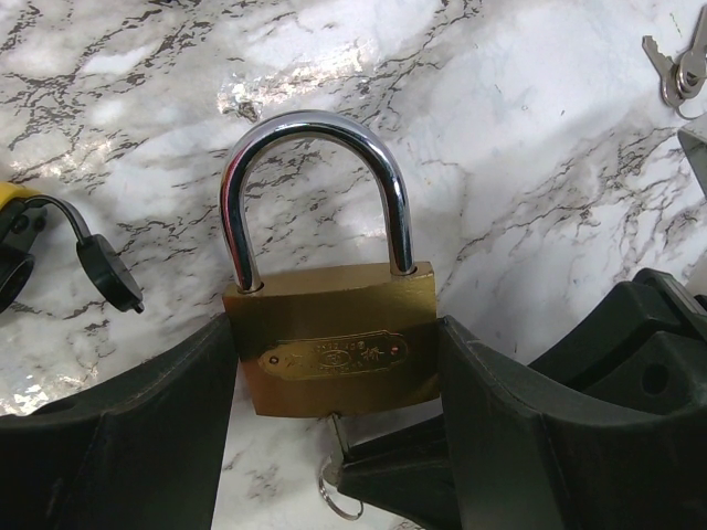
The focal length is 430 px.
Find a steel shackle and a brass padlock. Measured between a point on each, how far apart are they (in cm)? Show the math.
Steel shackle: at (303, 124), depth: about 11.2 cm
Brass padlock: at (335, 339), depth: about 13.7 cm
Offset across the image: about 6.0 cm
Depth offset = 13.7 - 11.2 = 2.5 cm
Straight-line distance = sqrt(offset across the image^2 + depth offset^2) = sqrt(6.0^2 + 2.5^2) = 6.5 cm
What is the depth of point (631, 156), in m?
0.206
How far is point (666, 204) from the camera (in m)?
0.223
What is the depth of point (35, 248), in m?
0.126
